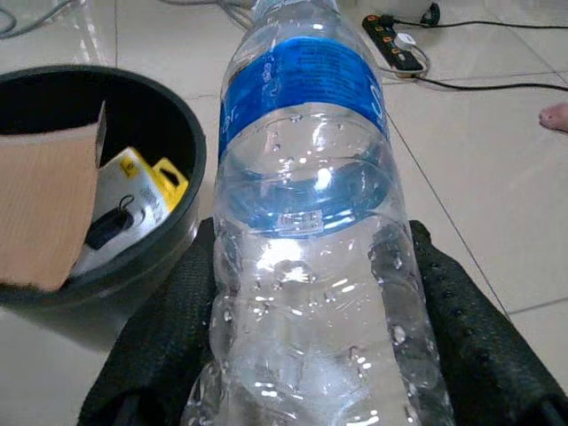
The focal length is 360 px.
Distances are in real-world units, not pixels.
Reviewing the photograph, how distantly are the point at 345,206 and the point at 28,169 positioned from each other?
12.33 inches

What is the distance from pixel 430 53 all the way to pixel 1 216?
3.286ft

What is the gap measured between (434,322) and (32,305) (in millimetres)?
270

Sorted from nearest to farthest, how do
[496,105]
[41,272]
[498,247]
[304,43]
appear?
[304,43] < [41,272] < [498,247] < [496,105]

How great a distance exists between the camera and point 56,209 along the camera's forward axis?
27.1 cm

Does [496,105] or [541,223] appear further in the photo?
[496,105]

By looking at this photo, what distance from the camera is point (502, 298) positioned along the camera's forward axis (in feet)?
1.855

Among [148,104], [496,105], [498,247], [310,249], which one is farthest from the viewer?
[496,105]

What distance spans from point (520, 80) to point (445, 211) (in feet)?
1.772

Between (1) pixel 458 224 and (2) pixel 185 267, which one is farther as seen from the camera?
(1) pixel 458 224

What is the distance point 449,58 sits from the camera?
37.37 inches

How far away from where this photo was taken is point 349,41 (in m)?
0.106

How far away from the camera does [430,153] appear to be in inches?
28.95

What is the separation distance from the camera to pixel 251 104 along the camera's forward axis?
89 millimetres

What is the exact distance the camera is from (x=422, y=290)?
0.071 m

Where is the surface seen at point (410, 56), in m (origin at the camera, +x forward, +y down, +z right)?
(0.886, -0.380, 0.312)

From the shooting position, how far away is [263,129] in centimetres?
8.4

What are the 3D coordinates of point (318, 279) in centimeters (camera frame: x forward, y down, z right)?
(6.8, 1.3, 0.6)

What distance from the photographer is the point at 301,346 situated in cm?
6.5

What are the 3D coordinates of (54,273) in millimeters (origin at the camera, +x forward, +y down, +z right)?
(241, 43, -154)

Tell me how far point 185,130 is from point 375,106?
0.967 ft

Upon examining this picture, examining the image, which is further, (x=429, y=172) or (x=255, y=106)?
(x=429, y=172)

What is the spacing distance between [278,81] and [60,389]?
0.502 m
